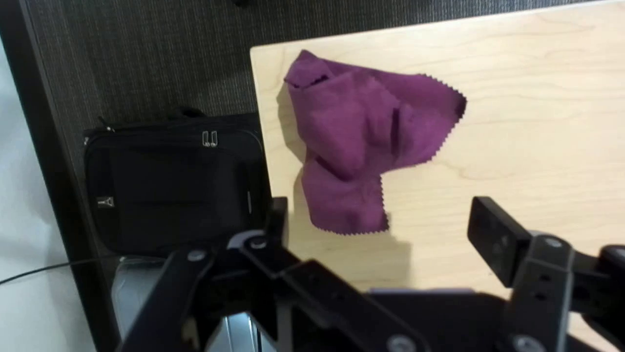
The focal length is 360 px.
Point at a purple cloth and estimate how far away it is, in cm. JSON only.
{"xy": [376, 116], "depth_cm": 20.8}
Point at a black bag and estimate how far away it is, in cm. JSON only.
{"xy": [178, 192], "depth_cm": 82.8}
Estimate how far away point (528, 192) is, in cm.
25.3
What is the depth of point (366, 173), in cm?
22.0
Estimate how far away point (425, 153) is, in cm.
23.7
